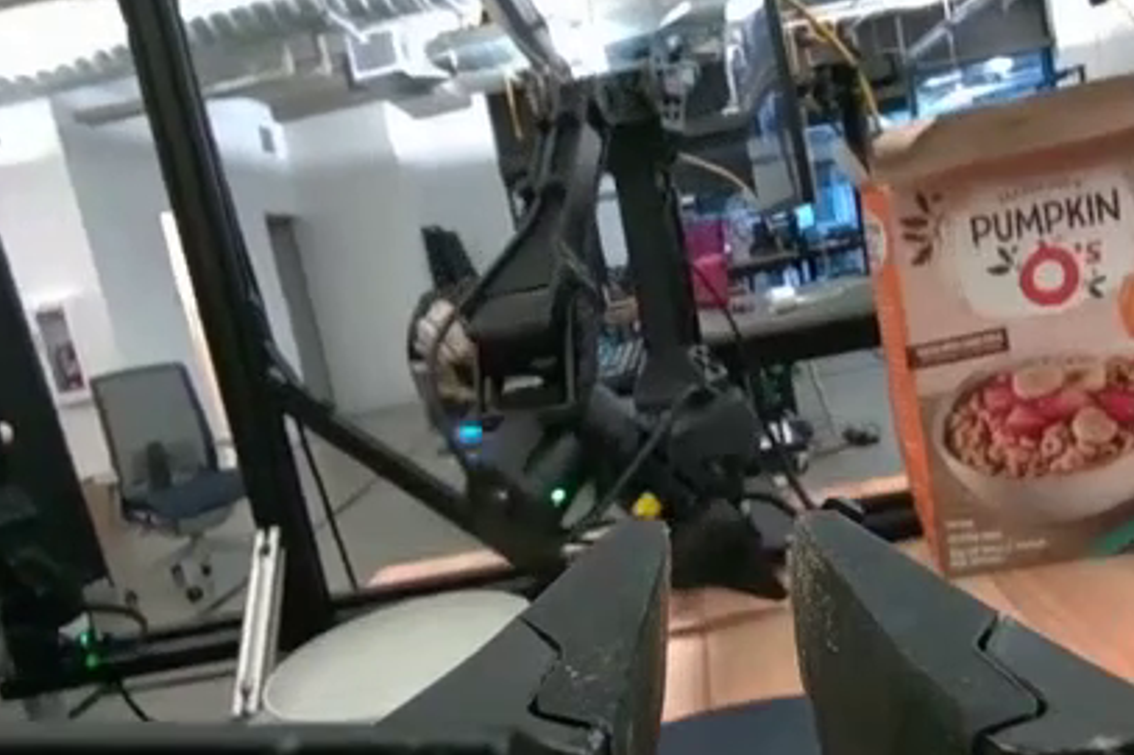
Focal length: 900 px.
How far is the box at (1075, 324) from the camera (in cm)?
62.0
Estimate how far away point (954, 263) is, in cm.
60.7
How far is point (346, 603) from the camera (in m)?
0.81
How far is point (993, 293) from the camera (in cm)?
60.8
